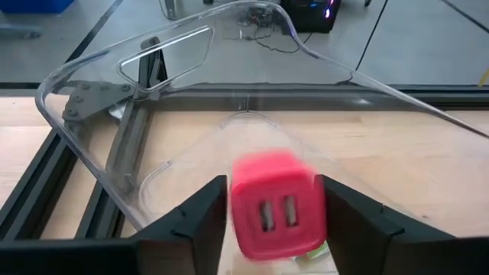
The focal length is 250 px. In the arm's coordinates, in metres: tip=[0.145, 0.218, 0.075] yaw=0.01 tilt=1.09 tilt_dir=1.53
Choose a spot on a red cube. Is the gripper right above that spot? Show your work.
Red cube: at (279, 202)
Where the gripper would land: (269, 183)
Offset right in the picture ≈ 0.000 m
Offset up in the picture ≈ -0.019 m
Picture right, in the arm's axes = (cos(yaw), sin(yaw)) = (cos(0.01), sin(0.01)) = (1.000, 0.010)
Picture up, in the arm's axes = (-sin(yaw), cos(yaw)) = (-0.010, 1.000)
Move = offset right × picture right + offset up × picture up = 0.000 × (1.000, 0.010) + (-0.019) × (-0.010, 1.000) = (0.000, -0.019) m
New position = tip + move = (0.145, 0.218) + (0.000, -0.019) = (0.145, 0.199) m
Length of the move = √(0.000² + (-0.019)²) = 0.019 m
Lined up (within 0.02 m)? 0.019 < 0.02, so yes
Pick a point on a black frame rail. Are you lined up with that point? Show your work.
Black frame rail: at (114, 160)
Where the gripper would land: (269, 183)
Offset right in the picture ≈ -0.109 m
Offset up in the picture ≈ 0.061 m
Picture right, in the arm's axes = (cos(yaw), sin(yaw)) = (cos(0.01), sin(0.01)) = (1.000, 0.010)
Picture up, in the arm's axes = (-sin(yaw), cos(yaw)) = (-0.010, 1.000)
Move = offset right × picture right + offset up × picture up = -0.109 × (1.000, 0.010) + 0.061 × (-0.010, 1.000) = (-0.110, 0.060) m
New position = tip + move = (0.145, 0.218) + (-0.110, 0.060) = (0.035, 0.278) m
Length of the move = √((-0.110)² + 0.060²) = 0.125 m
Lined up (within 0.02 m)? 0.125 ≥ 0.02, so no
